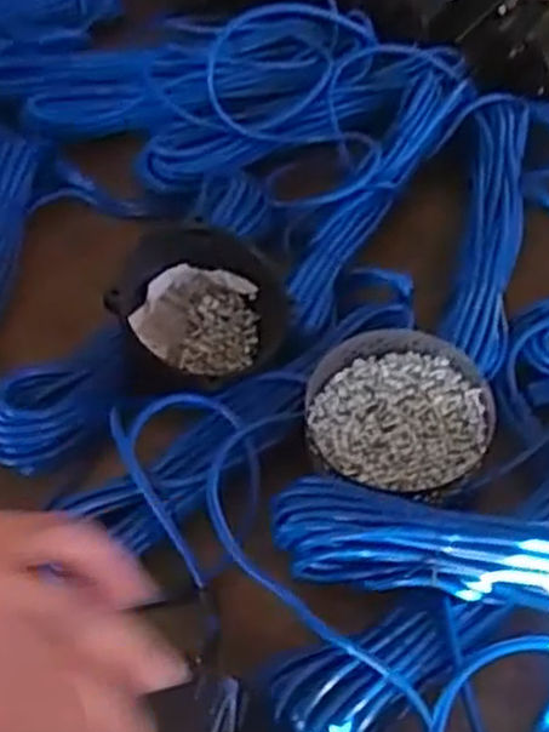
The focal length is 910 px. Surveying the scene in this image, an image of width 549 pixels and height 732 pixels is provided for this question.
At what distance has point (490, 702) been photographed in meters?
0.610

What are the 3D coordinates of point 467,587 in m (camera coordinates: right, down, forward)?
(0.127, 0.145, 0.580)

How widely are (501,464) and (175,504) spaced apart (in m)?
0.245

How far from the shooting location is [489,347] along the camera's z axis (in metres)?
0.737

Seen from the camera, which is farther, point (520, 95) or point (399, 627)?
point (520, 95)

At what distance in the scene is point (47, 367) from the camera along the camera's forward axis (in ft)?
2.435

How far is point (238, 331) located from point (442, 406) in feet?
0.618

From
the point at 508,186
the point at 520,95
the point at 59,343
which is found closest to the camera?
the point at 59,343

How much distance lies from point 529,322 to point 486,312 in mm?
36

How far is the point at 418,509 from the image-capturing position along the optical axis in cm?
59.8

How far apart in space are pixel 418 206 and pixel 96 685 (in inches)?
28.98

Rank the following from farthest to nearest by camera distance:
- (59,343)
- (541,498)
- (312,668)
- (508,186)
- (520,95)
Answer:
(520,95) → (508,186) → (59,343) → (541,498) → (312,668)

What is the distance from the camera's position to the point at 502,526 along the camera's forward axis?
0.575 metres

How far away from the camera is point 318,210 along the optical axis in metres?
0.845

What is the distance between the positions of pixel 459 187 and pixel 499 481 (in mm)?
370

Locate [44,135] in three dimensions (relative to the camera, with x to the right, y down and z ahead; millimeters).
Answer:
(-225, -220, 967)

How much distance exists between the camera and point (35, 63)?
99.7 centimetres

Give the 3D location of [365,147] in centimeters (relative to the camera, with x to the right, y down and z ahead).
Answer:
(8.6, -19.9, 90.2)

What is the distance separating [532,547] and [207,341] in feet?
1.058

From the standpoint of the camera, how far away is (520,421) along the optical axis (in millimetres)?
700

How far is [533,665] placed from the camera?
60.9 centimetres

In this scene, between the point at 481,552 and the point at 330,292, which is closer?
the point at 481,552

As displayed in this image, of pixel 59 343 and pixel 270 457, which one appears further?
pixel 59 343
